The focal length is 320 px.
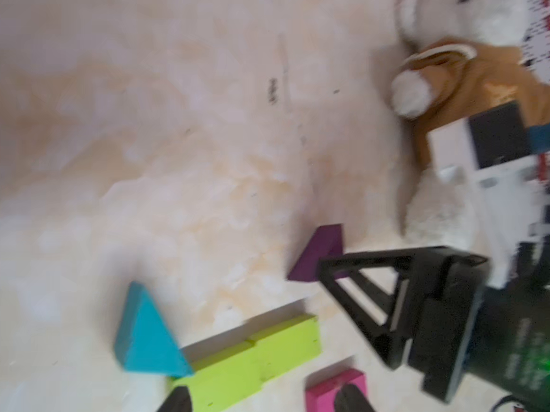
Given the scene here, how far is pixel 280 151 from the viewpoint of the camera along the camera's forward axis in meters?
0.269

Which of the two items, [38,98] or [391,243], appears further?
[391,243]

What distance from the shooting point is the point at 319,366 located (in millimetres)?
267

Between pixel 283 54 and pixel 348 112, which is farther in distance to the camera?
pixel 348 112

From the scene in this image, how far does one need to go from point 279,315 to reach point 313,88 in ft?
0.632

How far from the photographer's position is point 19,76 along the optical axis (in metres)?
0.168

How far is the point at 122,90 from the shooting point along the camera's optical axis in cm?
19.9

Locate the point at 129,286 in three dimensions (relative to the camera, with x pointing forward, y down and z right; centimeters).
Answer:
(18.6, 4.6, -8.7)

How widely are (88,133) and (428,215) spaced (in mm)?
305

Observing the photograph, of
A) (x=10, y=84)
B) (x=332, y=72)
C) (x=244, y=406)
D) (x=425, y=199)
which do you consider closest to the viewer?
(x=10, y=84)

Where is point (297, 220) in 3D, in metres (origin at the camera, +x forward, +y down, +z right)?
(0.272, 0.012, 0.019)

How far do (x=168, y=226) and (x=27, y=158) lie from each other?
8.2cm

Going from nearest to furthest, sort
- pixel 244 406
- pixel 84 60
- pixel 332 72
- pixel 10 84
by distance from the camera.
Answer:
pixel 10 84 → pixel 84 60 → pixel 244 406 → pixel 332 72

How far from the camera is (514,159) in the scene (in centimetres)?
16.9

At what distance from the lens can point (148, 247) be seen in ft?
0.645

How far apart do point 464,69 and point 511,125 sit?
0.703ft

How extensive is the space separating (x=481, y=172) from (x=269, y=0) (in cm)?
21.4

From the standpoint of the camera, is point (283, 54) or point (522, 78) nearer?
point (283, 54)

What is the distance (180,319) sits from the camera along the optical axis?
203 mm

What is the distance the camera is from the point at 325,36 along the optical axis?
319 mm

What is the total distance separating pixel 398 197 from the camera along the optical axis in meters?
0.363

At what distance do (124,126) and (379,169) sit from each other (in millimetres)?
255

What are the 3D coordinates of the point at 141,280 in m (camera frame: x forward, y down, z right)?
(0.191, 0.043, -0.082)
